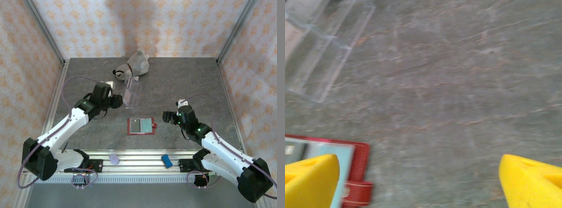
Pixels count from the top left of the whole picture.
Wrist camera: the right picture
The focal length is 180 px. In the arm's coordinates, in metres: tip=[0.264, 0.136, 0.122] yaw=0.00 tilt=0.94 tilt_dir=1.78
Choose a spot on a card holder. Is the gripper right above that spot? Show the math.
Card holder: pixel (361, 154)
Where the gripper would land: (448, 174)
Error right in the image ~ -0.098 m
Error up in the image ~ 0.021 m
Image right, in the arm's axes = (cos(yaw), sin(yaw)) = (cos(0.00), sin(0.00)) = (1.000, 0.000)
Image up, in the arm's axes = (-sin(yaw), cos(yaw)) = (0.000, 1.000)
Move = error right * image right + error up * image up = -0.098 * (1.000, 0.000) + 0.021 * (0.000, 1.000) = (-0.098, 0.021) m
Goal = tip + move = (0.264, 0.136) + (-0.098, 0.021) = (0.166, 0.157) m
Distance to move = sqrt((-0.098)**2 + 0.021**2) = 0.100 m
Lined up (within 0.02 m)? 0.100 >= 0.02, so no
